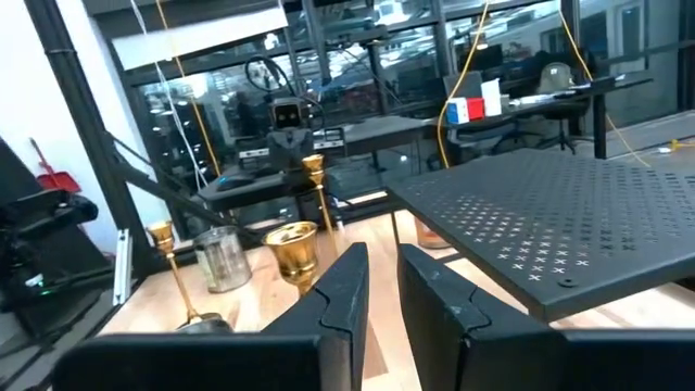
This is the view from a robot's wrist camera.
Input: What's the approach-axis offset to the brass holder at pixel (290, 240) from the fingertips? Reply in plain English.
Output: The axial distance from the jaws to the brass holder at pixel (290, 240) is 8.9 centimeters.
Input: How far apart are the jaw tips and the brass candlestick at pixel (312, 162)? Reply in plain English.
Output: The brass candlestick at pixel (312, 162) lies roughly 42.1 centimeters from the fingertips.
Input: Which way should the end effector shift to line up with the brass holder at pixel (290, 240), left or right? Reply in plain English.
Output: In the photo, the brass holder at pixel (290, 240) is found to the left of the gripper.
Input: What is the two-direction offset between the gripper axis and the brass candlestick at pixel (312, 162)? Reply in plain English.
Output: To line the gripper up with the brass candlestick at pixel (312, 162) in its own frame, it should move 7.4 centimeters left and 8.0 centimeters down.
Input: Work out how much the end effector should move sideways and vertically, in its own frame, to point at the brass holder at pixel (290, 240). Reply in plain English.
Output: The in-plane displacement from the gripper axis to the brass holder at pixel (290, 240) amounts to 4.9 centimeters left and 4.2 centimeters down.
